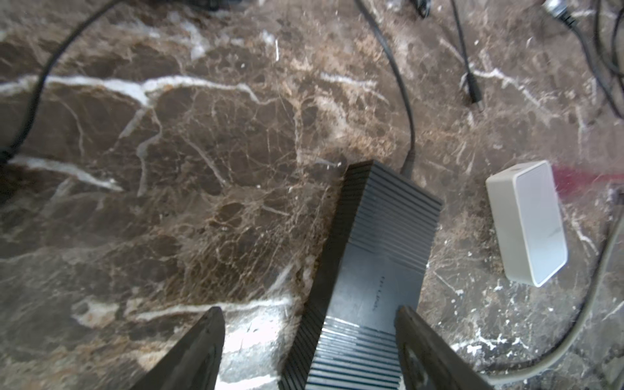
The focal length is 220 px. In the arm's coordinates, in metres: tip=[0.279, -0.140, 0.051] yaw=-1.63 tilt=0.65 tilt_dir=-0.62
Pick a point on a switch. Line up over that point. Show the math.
Switch: pixel (381, 236)
Going straight down, the gripper lands at: (279, 288)
Offset right in the image ≈ 0.057 m
Offset up in the image ≈ 0.029 m
Image right, in the arm's axes = (cos(yaw), sin(yaw)) = (cos(-1.63), sin(-1.63)) = (-0.059, -0.998)
Image up, in the arm's axes = (-sin(yaw), cos(yaw)) = (0.998, -0.059)
Move = offset right × image right + offset up × image up = 0.057 × (-0.059, -0.998) + 0.029 × (0.998, -0.059) = (0.026, -0.059) m
Goal = tip + move = (0.279, -0.140) + (0.026, -0.059) = (0.305, -0.199) m
Distance to move = √(0.026² + (-0.059)²) = 0.064 m
Lined up before the move (within 0.02 m)? 0.064 ≥ 0.02, so no
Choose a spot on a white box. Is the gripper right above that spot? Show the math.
White box: pixel (527, 223)
Going straight down, the gripper lands at: (279, 288)
Offset right in the image ≈ 0.228 m
Offset up in the image ≈ 0.034 m
Image right, in the arm's axes = (cos(yaw), sin(yaw)) = (cos(-1.63), sin(-1.63)) = (-0.059, -0.998)
Image up, in the arm's axes = (-sin(yaw), cos(yaw)) = (0.998, -0.059)
Move = offset right × image right + offset up × image up = 0.228 × (-0.059, -0.998) + 0.034 × (0.998, -0.059) = (0.020, -0.230) m
Goal = tip + move = (0.279, -0.140) + (0.020, -0.230) = (0.299, -0.370) m
Distance to move = √(0.020² + (-0.230)²) = 0.231 m
Lined up (within 0.02 m)? 0.231 ≥ 0.02, so no
